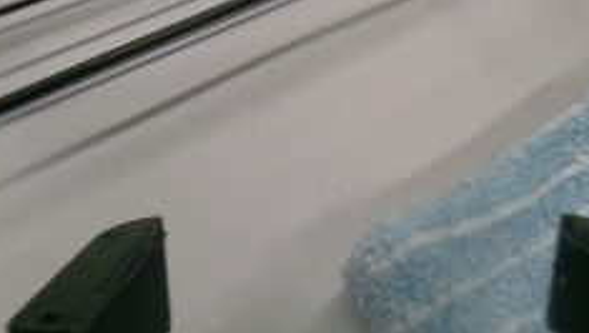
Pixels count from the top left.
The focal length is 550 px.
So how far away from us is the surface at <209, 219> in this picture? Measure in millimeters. 156 mm
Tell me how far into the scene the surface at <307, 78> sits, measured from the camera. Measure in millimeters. 190 mm
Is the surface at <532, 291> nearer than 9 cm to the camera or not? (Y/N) N
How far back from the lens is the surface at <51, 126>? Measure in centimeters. 16.9 cm
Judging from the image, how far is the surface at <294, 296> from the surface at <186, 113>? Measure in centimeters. 7.0 cm
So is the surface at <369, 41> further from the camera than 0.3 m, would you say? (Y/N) N
